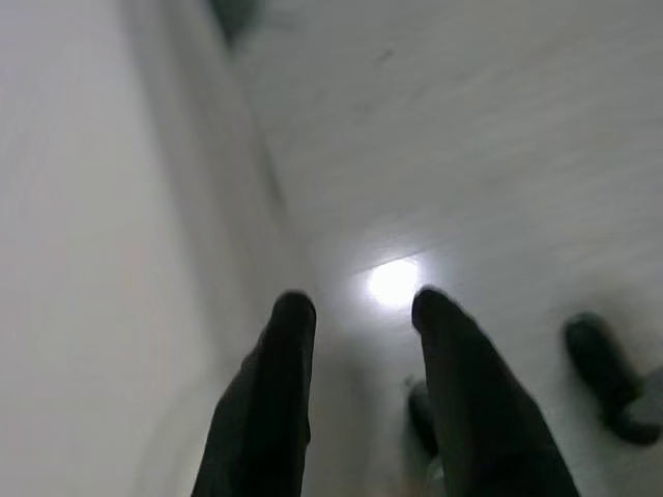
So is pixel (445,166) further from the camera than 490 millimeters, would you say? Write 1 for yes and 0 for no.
1
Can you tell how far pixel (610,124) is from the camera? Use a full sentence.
Pixel (610,124) is at a depth of 807 millimeters.
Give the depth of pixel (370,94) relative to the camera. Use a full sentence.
Pixel (370,94) lies at roughly 817 millimeters from the camera.
